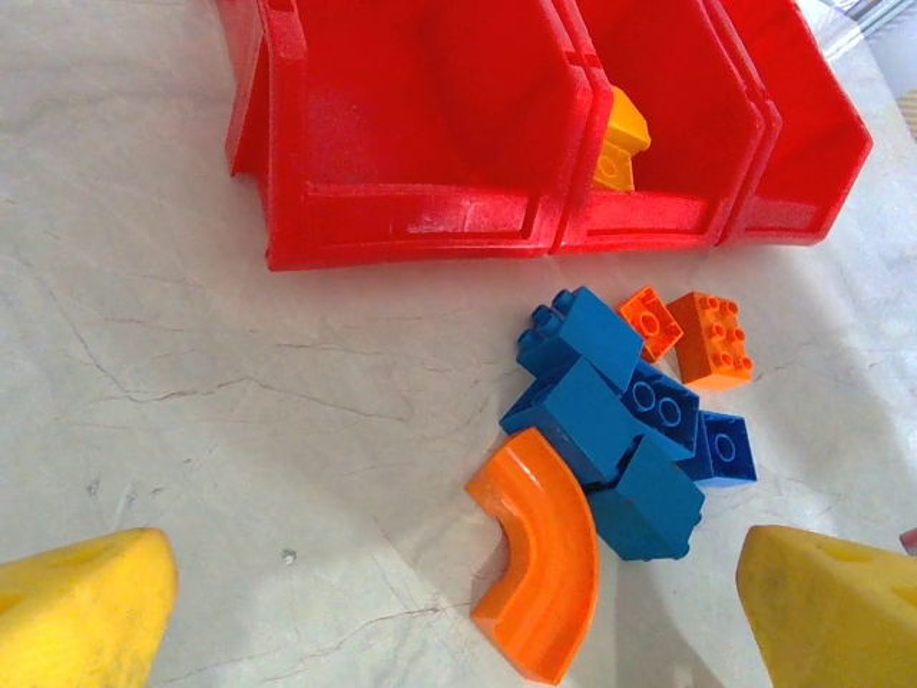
> If this image were spun half a turn, would the gripper appear right of the small orange brick at (645, 311)?
yes
> Suppose a robot drags the small orange brick at (645, 311) a little to the left. Relative to the image, is that toward the centre or away from the centre?
toward the centre
